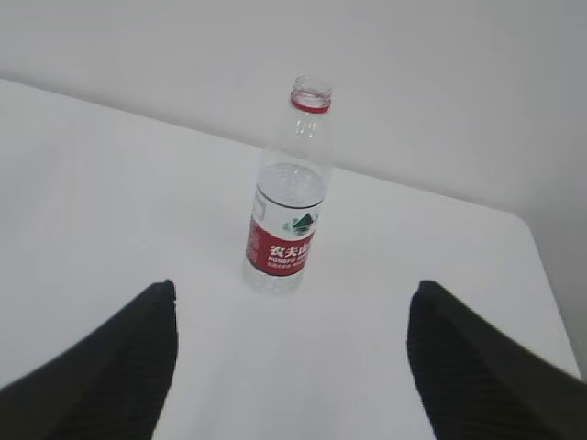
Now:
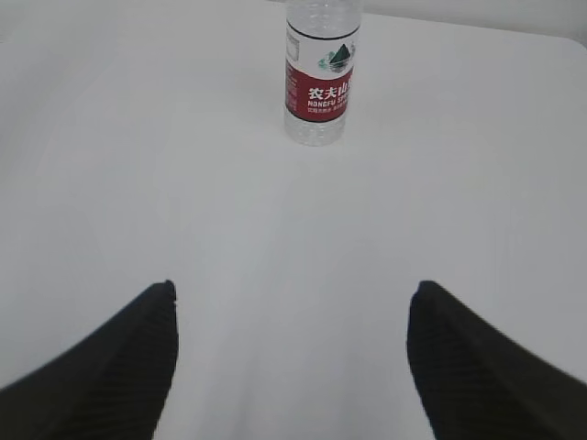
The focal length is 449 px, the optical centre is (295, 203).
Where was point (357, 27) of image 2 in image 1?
[321, 200]
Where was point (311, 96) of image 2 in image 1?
[272, 253]
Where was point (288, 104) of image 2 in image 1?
[249, 256]
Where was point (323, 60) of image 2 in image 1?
[287, 224]
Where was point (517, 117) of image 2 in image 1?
[465, 287]
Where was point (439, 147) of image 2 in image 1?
[392, 311]
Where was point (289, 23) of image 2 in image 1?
[259, 188]
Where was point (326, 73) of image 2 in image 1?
[288, 235]
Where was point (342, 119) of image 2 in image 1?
[299, 275]
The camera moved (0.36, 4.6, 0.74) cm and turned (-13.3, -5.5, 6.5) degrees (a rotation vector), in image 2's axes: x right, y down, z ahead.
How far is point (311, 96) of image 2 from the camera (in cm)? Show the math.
In image 1: (272, 253)
Lens distortion: small
With the camera's turn undone = (272, 253) rotated by (13.3, 5.5, -6.5) degrees = (315, 148)
Parallax in y = 148 − 96 = 52 px
Pixels from centre = 148 − 203 = -55 px
Depth = (focal length × move down − pixels from centre × move ahead) / parallax = (449 × 4.6 − (-55) × 0.74) / 52 = (2065.4 − (-40.7)) / 52 = 2106.1 / 52 = 40.5 cm
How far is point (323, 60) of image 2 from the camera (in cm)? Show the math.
In image 1: (287, 224)
Lens distortion: small
With the camera's turn undone = (287, 224) rotated by (13.3, 5.5, -6.5) degrees = (327, 117)
Parallax in y = 117 − 60 = 57 px
Pixels from centre = 117 − 203 = -86 px
Depth = (focal length × move down − pixels from centre × move ahead) / parallax = (449 × 4.6 − (-86) × 0.74) / 57 = (2065.4 − (-63.64)) / 57 = 2129.04 / 57 = 37.4 cm
